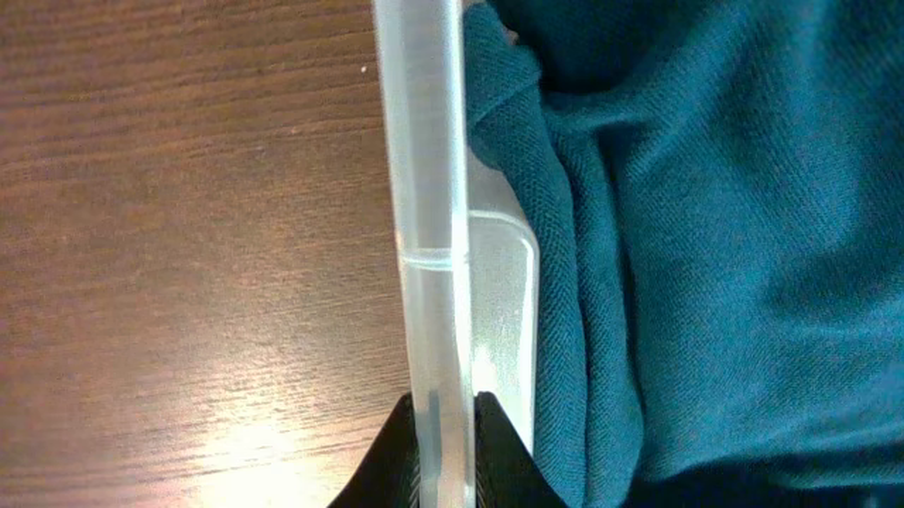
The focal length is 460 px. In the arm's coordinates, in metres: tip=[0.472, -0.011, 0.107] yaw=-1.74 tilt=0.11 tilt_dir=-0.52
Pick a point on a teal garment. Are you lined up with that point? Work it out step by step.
Teal garment: pixel (685, 124)
Where the gripper would land: (442, 238)
Gap right in the picture ~ 0.081 m
Gap up in the picture ~ 0.053 m
Picture right, in the arm's axes = (cos(yaw), sin(yaw)) = (cos(-1.74), sin(-1.74)) = (-0.168, -0.986)
Picture up, in the arm's axes = (-sin(yaw), cos(yaw)) = (0.986, -0.168)
Move = gap right * picture right + gap up * picture up = 0.081 * (-0.168, -0.986) + 0.053 * (0.986, -0.168) = (0.039, -0.089) m
Goal = tip + move = (0.472, -0.011) + (0.039, -0.089) = (0.511, -0.100) m
Length of the move = sqrt(0.039**2 + (-0.089)**2) = 0.097 m
Lined up (within 0.02 m)? 0.097 >= 0.02, so no
